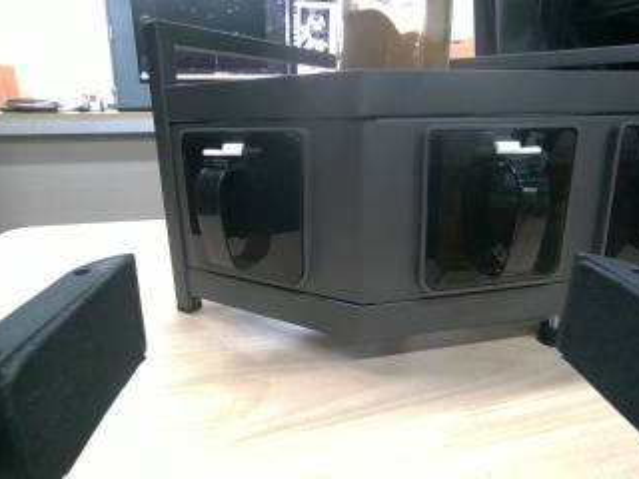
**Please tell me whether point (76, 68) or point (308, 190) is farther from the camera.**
Point (76, 68)

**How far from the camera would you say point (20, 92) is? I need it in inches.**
126.8 in

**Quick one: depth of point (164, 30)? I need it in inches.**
8.9 in

